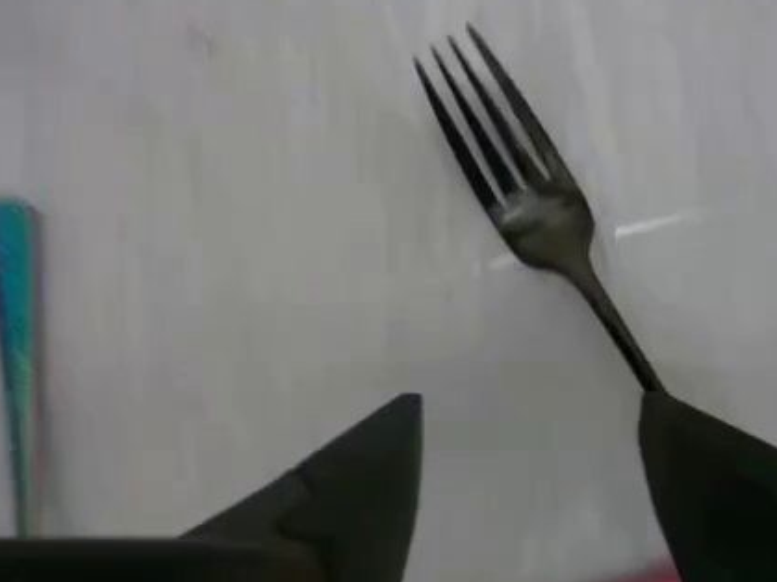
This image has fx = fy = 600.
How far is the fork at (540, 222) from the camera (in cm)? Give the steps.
Physical size ≈ 2.4 cm
Opposite edges: (507, 243), (582, 196)
Size in pixels = √((582 − 507)² + (243 − 196)²) = 89 px
Distance from the camera = focal length × physical size ÷ size in pixels = 600 × 2.4 ÷ 89 = 16.2 cm
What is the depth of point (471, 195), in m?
0.173
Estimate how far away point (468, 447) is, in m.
0.170
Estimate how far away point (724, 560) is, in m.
0.078
